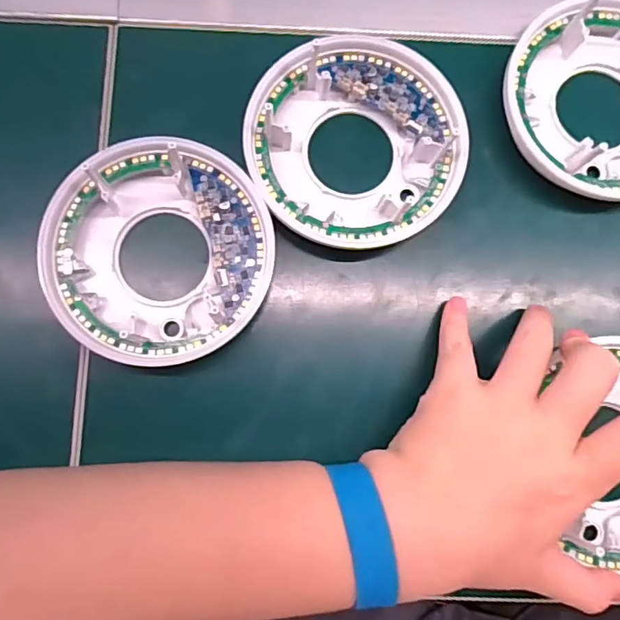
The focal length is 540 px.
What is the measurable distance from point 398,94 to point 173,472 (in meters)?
0.26

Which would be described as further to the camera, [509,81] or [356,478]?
[509,81]

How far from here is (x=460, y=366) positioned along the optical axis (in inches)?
11.57

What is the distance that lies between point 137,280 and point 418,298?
17.2 centimetres

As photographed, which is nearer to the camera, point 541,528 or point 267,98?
point 541,528

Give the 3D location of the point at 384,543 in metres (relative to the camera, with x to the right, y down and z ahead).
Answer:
(0.032, 0.102, 0.242)

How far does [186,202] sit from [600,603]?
1.018 ft

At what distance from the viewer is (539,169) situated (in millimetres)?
343

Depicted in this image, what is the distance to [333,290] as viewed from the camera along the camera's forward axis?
33.4 cm

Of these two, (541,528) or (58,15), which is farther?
(58,15)

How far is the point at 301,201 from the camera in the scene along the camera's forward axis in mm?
328

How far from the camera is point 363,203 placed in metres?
0.34

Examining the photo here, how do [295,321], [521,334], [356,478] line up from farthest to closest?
[295,321] > [521,334] > [356,478]

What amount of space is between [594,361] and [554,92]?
18.7cm

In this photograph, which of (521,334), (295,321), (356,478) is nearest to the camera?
(356,478)

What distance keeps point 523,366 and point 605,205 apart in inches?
5.48

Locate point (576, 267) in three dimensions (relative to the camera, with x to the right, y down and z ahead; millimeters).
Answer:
(167, -27, 350)

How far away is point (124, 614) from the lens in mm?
236

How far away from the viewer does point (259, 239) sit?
32.1cm

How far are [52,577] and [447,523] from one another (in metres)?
0.18

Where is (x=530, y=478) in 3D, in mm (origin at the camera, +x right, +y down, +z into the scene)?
(103, 79, 260)

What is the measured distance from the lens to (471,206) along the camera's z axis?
1.136 ft

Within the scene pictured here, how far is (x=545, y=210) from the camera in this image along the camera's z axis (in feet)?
1.15
